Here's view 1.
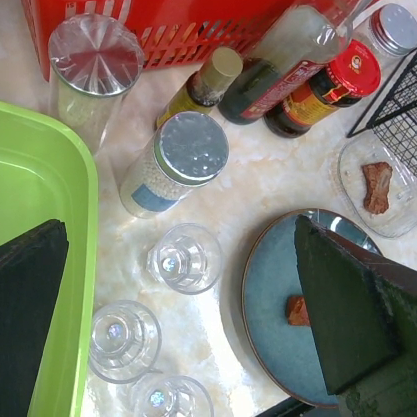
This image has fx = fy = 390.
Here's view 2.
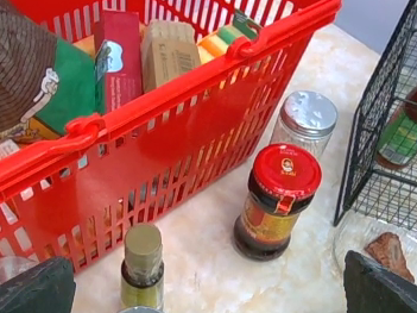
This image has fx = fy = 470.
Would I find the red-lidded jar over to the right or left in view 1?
Right.
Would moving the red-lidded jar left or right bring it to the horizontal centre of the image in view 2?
Left.
